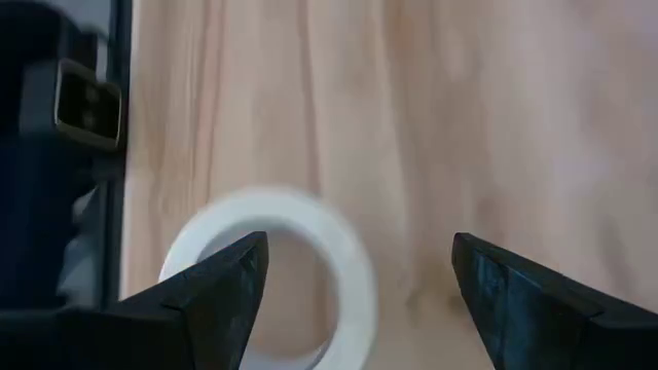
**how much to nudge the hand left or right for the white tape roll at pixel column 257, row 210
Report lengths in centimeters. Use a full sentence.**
Measured left/right from the fingertips, the white tape roll at pixel column 257, row 210 sits 5cm to the left.

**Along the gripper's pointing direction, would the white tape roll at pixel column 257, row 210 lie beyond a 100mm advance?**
nope

